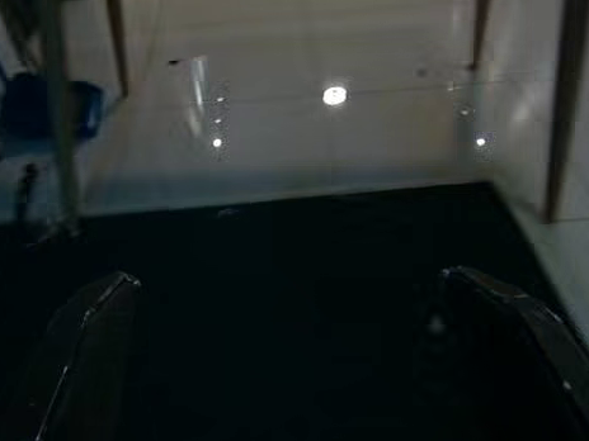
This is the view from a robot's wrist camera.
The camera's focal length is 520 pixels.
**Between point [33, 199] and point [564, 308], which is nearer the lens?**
Point [564, 308].

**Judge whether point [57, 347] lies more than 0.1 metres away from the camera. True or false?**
False.

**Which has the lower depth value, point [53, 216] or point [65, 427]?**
Point [65, 427].

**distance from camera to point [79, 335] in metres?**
0.079 metres.

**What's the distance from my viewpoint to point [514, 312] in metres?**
0.089 metres.

